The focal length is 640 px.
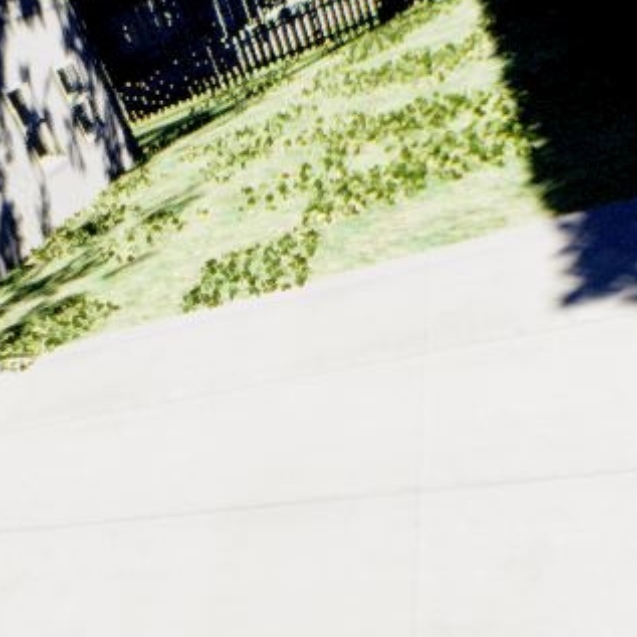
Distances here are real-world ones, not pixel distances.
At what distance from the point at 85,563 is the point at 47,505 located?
0.83m

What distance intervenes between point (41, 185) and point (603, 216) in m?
10.3

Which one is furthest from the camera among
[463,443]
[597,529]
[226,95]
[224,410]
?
[226,95]

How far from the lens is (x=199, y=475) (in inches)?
151

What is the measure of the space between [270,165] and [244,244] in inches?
127

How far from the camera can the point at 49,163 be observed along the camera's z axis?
1252cm

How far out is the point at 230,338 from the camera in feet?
17.7

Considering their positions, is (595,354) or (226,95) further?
(226,95)

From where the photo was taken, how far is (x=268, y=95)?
1693 centimetres

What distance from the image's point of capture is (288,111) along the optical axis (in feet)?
45.0

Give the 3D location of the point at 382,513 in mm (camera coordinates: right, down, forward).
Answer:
(301, 958, 3124)

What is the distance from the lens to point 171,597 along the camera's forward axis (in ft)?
9.83

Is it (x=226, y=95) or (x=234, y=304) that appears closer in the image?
(x=234, y=304)

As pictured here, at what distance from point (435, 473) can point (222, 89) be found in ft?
66.5

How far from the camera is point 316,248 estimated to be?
6.58 meters

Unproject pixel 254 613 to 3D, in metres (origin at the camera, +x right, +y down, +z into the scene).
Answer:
(-0.29, 1.35, 2.78)

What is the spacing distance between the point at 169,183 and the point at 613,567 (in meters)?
10.8

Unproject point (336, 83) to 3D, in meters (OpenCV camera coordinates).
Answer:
(0.24, -4.74, 14.25)

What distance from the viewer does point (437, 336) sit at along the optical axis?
4.40 metres

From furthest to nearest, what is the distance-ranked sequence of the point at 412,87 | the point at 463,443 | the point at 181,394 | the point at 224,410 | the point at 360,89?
the point at 360,89 → the point at 412,87 → the point at 181,394 → the point at 224,410 → the point at 463,443

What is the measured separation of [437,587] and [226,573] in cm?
103

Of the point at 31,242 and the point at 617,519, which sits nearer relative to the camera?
the point at 617,519

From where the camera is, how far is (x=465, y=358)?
4082 mm
